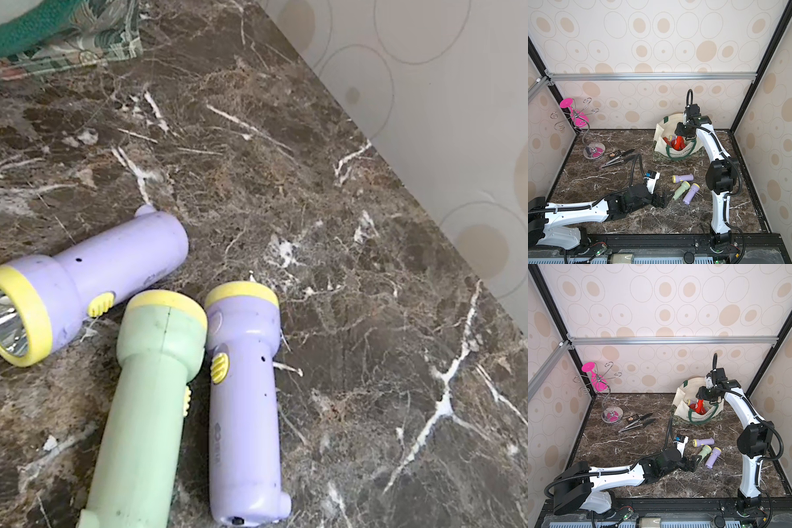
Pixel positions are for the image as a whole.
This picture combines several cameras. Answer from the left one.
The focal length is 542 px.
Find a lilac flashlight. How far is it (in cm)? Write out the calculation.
Pixel: (241, 397)
Edges: (238, 281), (252, 526)
Apparent span = √((252 - 238)² + (526 - 281)²) = 245 px
True span ≈ 12.2 cm
Depth = focal length × true span / apparent span = 542 × 12.2 / 245 = 27.0 cm
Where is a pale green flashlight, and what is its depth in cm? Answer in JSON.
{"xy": [141, 431], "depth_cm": 24.7}
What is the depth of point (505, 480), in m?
0.398
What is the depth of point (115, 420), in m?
0.253
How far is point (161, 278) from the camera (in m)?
0.320
